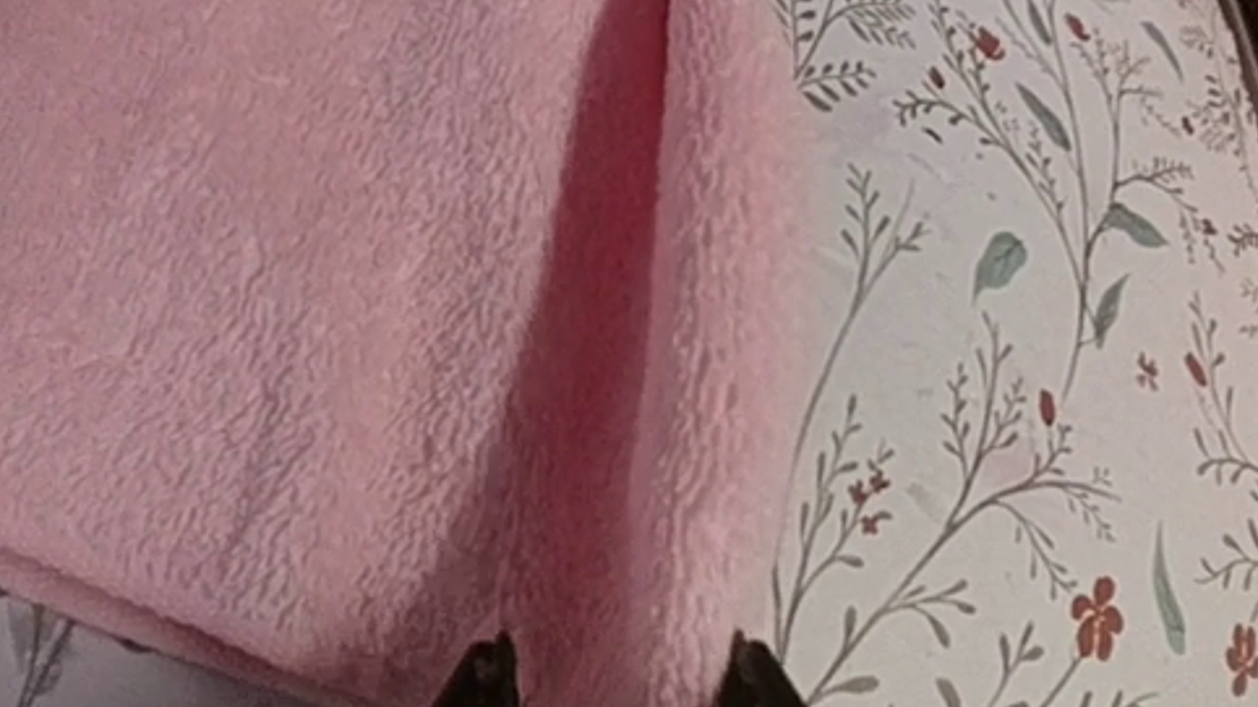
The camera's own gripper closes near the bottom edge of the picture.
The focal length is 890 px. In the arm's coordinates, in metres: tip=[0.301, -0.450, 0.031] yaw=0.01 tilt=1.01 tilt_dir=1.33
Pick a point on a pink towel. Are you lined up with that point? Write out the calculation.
Pink towel: at (296, 196)
Going straight down, the gripper lands at: (619, 675)
Error right in the picture ≈ -0.043 m
Error up in the picture ≈ 0.063 m
Picture right, in the arm's axes = (cos(yaw), sin(yaw)) = (cos(0.01), sin(0.01)) = (1.000, 0.010)
Picture up, in the arm's axes = (-sin(yaw), cos(yaw)) = (-0.010, 1.000)
Move = error right × picture right + error up × picture up = -0.043 × (1.000, 0.010) + 0.063 × (-0.010, 1.000) = (-0.044, 0.063) m
New position = tip + move = (0.301, -0.450) + (-0.044, 0.063) = (0.257, -0.387) m
Length of the move = √((-0.044)² + 0.063²) = 0.077 m
Lined up (within 0.02 m)? 0.077 ≥ 0.02, so no
